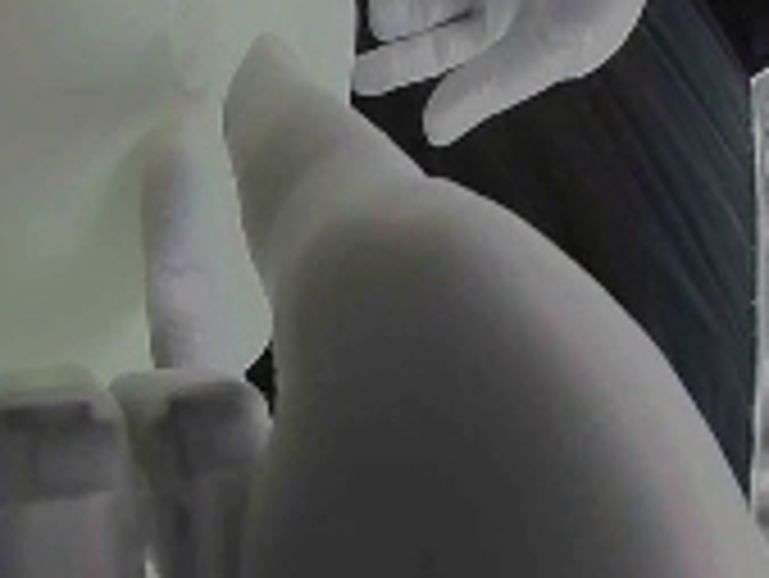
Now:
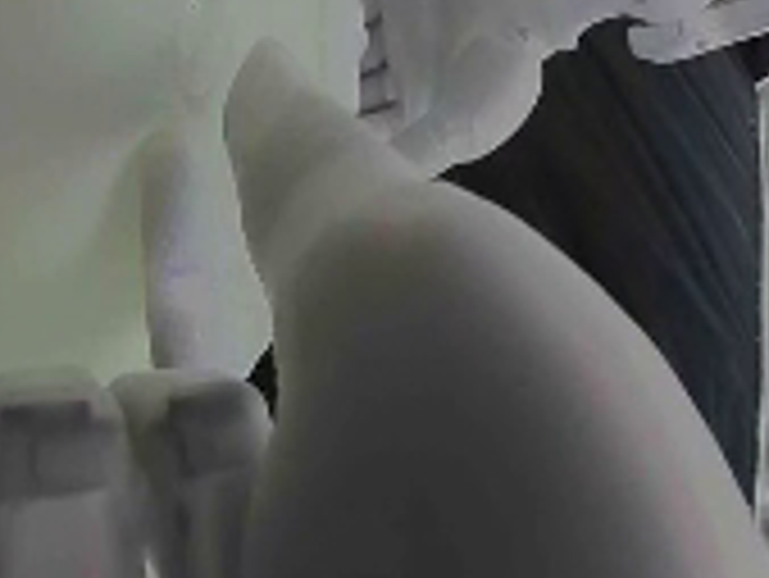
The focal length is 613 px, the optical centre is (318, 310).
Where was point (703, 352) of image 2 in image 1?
[698, 348]
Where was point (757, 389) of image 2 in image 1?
[752, 383]
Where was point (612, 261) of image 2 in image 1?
[606, 257]
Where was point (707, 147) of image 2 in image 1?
[701, 143]
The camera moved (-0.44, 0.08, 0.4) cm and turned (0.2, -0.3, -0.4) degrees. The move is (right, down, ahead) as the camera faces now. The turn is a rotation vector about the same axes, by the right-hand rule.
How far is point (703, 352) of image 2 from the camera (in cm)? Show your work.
In image 1: (698, 348)
Lens distortion: too large to triangulate
Depth by eye ≈ 124.1 cm
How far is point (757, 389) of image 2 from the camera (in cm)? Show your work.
In image 1: (752, 383)
Lens distortion: too large to triangulate
Depth by eye ≈ 131.0 cm
